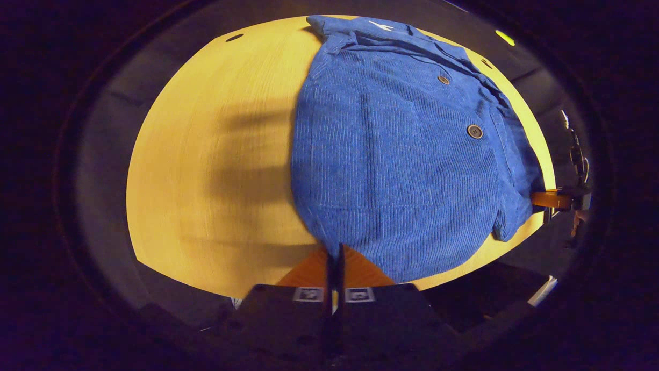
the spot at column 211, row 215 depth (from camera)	15.7 centimeters.
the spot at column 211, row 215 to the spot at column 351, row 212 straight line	15.2 centimeters.
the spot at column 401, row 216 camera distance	14.0 centimeters.
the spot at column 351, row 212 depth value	14.3 centimeters.
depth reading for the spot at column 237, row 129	16.4 centimeters.
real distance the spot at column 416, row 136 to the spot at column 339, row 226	12.6 centimeters.
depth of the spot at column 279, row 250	14.7 centimeters.
